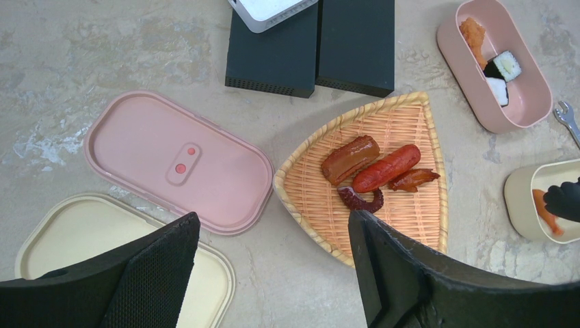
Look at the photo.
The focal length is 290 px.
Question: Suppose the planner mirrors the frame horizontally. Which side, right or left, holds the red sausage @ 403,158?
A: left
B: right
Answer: A

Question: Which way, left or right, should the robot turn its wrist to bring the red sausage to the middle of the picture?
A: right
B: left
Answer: A

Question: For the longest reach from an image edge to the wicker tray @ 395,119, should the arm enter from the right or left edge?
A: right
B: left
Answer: B

